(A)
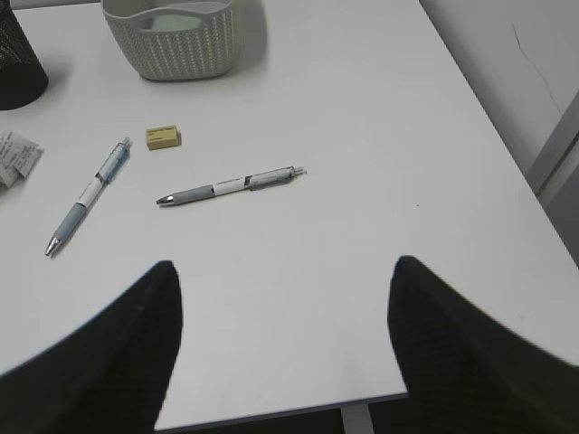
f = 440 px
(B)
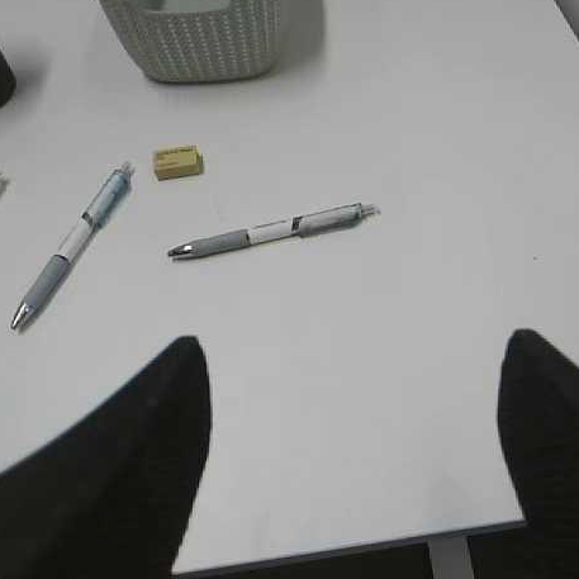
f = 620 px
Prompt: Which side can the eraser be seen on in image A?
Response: left

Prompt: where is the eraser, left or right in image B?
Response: left

